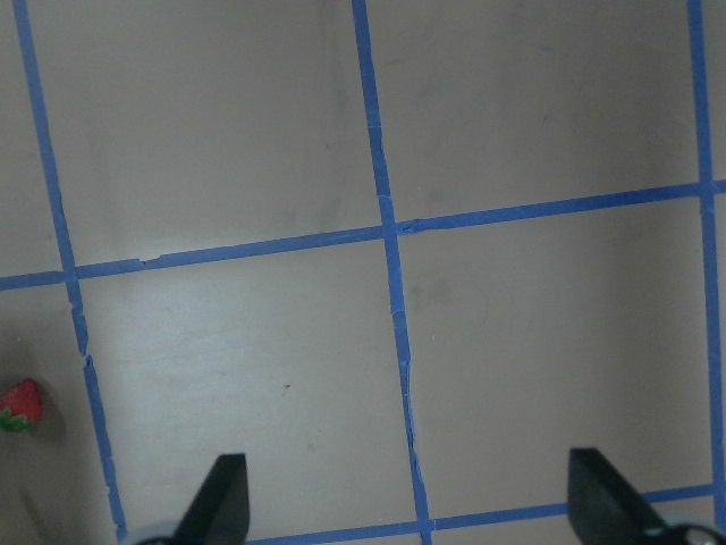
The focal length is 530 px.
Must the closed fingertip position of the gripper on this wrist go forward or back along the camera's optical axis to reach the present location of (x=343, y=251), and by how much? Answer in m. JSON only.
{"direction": "forward", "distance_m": 0.236}

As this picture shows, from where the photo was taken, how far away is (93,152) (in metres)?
0.39

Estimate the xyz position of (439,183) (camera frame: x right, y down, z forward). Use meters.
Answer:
(0.055, -0.067, 0.390)

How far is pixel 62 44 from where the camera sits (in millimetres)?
377

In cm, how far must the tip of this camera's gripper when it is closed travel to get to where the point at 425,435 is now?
26.7

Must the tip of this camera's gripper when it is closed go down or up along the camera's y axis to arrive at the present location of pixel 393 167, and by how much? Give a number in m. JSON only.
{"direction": "up", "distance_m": 0.136}

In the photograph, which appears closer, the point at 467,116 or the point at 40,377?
the point at 467,116

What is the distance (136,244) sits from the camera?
396 millimetres

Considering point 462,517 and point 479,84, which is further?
point 462,517

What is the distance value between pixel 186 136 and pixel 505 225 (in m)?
0.24

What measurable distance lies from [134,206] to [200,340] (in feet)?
0.37

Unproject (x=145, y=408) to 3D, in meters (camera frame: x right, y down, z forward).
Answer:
(-0.171, 0.105, 0.412)

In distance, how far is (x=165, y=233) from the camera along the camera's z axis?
39.5cm

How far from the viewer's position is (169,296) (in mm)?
401

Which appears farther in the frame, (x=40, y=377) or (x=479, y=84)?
(x=40, y=377)

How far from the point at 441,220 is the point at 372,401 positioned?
0.15 m

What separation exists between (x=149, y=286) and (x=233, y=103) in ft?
0.49

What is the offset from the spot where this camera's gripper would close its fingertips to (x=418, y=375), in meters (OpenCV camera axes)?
(0.029, 0.021, 0.248)

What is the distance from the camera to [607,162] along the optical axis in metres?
0.39

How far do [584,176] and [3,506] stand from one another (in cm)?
52.4

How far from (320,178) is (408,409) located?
19.0cm

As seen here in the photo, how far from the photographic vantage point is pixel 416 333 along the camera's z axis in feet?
1.33

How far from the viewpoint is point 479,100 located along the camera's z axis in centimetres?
38.2

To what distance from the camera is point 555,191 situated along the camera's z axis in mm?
390

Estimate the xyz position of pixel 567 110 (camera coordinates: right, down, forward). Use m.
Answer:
(0.148, -0.119, 0.383)
